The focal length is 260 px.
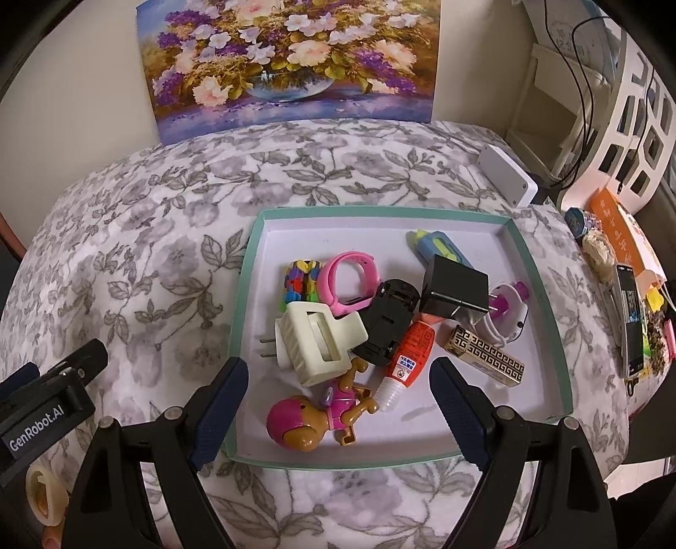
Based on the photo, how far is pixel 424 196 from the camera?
30.4 cm

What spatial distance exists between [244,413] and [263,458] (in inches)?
1.56

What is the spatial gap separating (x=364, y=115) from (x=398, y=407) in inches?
19.18

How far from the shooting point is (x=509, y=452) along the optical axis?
49 mm

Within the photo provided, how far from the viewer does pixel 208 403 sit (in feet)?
0.239

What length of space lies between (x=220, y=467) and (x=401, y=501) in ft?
0.470

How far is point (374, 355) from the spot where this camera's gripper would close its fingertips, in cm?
5.8

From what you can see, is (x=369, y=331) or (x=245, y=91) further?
(x=245, y=91)

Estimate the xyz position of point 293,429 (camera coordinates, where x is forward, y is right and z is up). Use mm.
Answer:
(144, -27, -87)

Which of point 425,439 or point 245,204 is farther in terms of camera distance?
point 245,204

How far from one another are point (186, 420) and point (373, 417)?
0.486 ft

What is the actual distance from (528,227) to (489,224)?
0.093 m

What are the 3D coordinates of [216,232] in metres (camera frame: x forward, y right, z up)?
(0.276, -0.141, 0.068)

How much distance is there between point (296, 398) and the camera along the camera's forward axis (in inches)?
6.57

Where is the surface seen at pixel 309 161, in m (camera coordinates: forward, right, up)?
(0.339, -0.040, 0.184)

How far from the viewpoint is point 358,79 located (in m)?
0.358

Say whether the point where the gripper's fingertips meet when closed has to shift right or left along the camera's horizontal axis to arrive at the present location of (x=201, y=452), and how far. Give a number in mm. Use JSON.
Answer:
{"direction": "left", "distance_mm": 42}

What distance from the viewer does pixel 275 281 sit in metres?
0.239

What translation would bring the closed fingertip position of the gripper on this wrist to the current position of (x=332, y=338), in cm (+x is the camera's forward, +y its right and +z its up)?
(4.1, -0.4, 0.5)

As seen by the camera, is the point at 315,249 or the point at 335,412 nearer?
the point at 335,412

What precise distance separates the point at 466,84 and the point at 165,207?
643 mm

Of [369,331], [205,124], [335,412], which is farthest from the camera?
[205,124]

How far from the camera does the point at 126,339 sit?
208mm

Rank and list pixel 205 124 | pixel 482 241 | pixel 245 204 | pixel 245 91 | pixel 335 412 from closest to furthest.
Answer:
pixel 335 412 → pixel 482 241 → pixel 245 204 → pixel 245 91 → pixel 205 124

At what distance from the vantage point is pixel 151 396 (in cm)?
18.2

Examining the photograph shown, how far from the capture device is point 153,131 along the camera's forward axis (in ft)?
1.390

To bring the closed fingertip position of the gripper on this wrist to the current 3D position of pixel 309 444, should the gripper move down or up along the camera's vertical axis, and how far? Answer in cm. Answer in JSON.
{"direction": "down", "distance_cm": 6.0}
